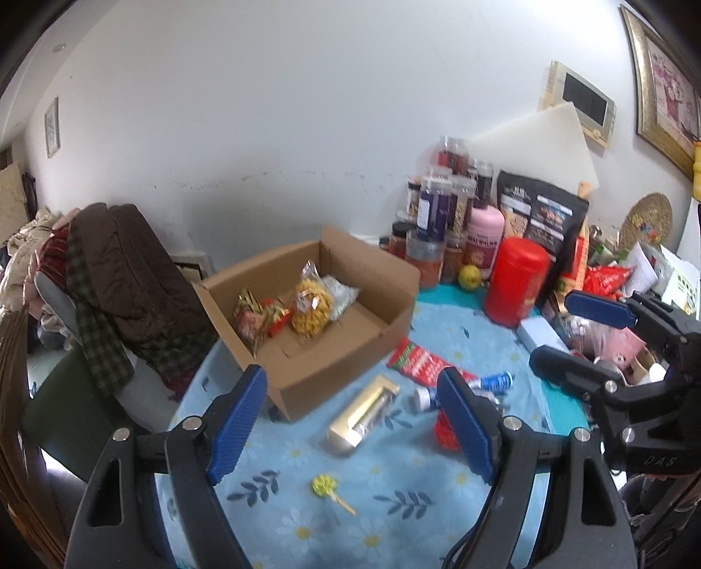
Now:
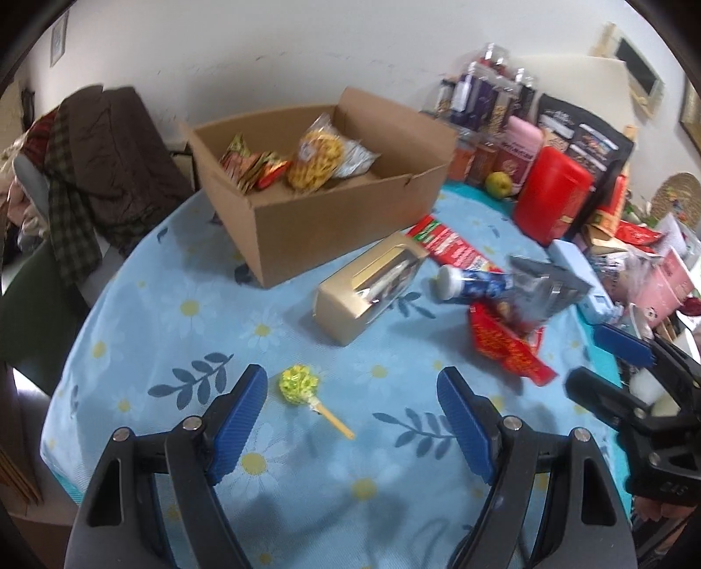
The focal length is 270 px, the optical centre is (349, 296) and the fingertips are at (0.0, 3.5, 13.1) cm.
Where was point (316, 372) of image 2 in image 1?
[334, 475]
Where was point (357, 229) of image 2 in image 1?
[350, 371]
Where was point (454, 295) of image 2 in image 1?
[426, 408]
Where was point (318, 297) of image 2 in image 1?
[329, 433]
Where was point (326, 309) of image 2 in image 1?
[335, 439]
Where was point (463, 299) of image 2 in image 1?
[434, 408]
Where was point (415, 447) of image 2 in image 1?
[401, 513]
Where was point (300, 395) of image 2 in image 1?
[325, 492]
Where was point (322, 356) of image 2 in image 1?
[337, 465]
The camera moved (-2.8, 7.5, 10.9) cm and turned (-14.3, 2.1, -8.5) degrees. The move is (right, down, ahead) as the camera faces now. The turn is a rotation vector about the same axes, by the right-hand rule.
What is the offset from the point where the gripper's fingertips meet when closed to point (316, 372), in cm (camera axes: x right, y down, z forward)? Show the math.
In image 1: (334, 475)
Lens distortion: too large to triangulate
Estimated depth: about 18.9 cm
Right of the camera: about -2.4 cm
Down from the camera: about 5.5 cm
From the fingertips = (right, down, depth) - fingertips = (-2.4, 5.5, 18.9) - (0.0, 3.5, 13.1) = (-2.4, 2.0, 5.8) cm
Between the fingers? no
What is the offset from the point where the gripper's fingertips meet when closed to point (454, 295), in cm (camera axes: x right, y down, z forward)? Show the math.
In image 1: (426, 408)
Lens distortion: small
With the camera's turn undone = (426, 408) rotated by (14.3, -2.1, 8.5) degrees = (399, 343)
Disparity in x = 399 - 454 = -55 px
Pixels from centre = 399 - 349 = 50 px
Depth = (focal length * move right - pixels from centre * move ahead) / disparity = (270 * (-2.8) - 50 * 10.9) / (-55) = (-756 - 545) / (-55) = -1301 / (-55) = 23.7 cm
Right of the camera: about 9.7 cm
Down from the camera: about -0.1 cm
From the fingertips = (right, down, depth) - fingertips = (9.7, -0.1, 23.7) - (0.0, 3.5, 13.1) = (9.7, -3.6, 10.6) cm
Between the fingers? no
